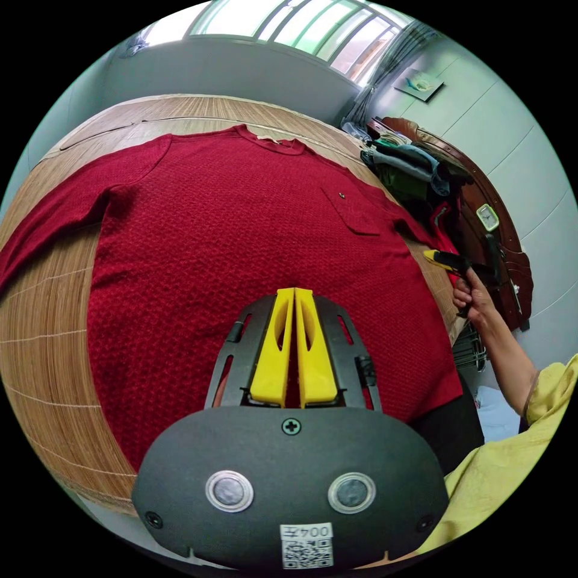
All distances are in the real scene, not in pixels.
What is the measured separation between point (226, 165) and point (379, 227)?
339 millimetres

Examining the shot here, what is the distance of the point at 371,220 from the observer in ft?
1.131

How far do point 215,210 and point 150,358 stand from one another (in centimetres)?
17.4

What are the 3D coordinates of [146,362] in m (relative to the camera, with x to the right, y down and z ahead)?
(-0.113, 0.052, 0.097)

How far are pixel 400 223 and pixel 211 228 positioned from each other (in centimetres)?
49.2

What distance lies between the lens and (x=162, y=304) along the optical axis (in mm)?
120

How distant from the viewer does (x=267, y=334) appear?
0.289 feet

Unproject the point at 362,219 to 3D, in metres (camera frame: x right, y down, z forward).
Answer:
(0.147, -0.161, 0.324)

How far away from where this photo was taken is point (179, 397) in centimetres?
9.9

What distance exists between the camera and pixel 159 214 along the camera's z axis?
0.147 metres

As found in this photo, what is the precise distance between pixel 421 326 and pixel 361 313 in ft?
0.570

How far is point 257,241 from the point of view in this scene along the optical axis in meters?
0.189

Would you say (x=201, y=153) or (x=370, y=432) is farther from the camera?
(x=201, y=153)

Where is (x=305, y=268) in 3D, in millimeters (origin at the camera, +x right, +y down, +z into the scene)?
(16, -33, 203)

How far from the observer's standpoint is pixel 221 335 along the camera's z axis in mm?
133

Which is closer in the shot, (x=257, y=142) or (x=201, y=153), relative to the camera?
(x=201, y=153)

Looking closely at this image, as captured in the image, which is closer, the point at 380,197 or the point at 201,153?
the point at 201,153

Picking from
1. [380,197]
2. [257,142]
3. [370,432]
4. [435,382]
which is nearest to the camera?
[370,432]

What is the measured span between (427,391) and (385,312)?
0.178 metres

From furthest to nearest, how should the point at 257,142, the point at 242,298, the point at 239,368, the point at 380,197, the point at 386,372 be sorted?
the point at 380,197 > the point at 257,142 > the point at 386,372 > the point at 242,298 > the point at 239,368

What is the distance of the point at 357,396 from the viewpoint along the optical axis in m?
0.060

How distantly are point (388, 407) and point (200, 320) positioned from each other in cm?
24.1

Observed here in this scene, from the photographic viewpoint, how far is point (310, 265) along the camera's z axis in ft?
0.683
